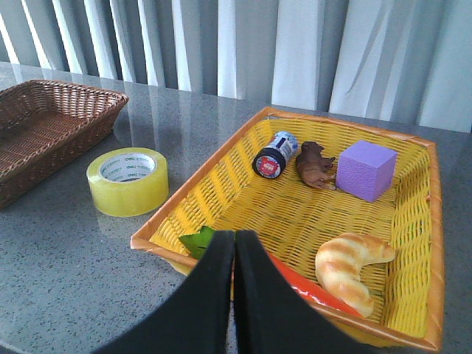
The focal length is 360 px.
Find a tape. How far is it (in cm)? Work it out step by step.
Location: (143, 182)
Opposite edges: (90, 191), (167, 172)
Span in pixels = √((167 - 90)² + (191 - 172)²) = 79 px
Actual span ≈ 10.9 cm
Depth = focal length · actual span / span in pixels = 360 · 10.9 / 79 = 49.7 cm
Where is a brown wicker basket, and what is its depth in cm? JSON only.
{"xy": [53, 119], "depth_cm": 73.6}
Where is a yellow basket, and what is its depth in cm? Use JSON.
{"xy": [225, 197], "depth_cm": 51.5}
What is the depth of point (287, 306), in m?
0.069
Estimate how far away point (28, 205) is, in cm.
52.8
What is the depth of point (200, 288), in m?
0.079
